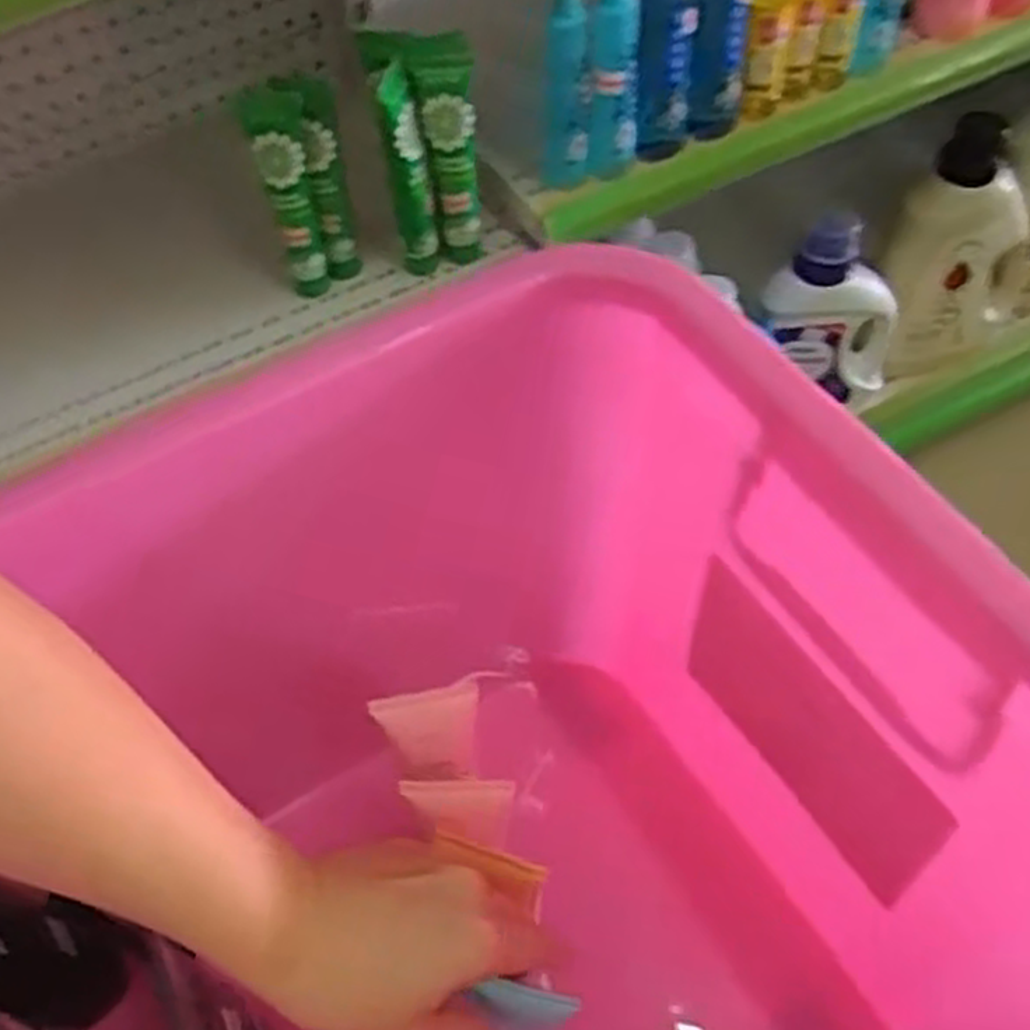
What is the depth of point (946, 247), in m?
1.092
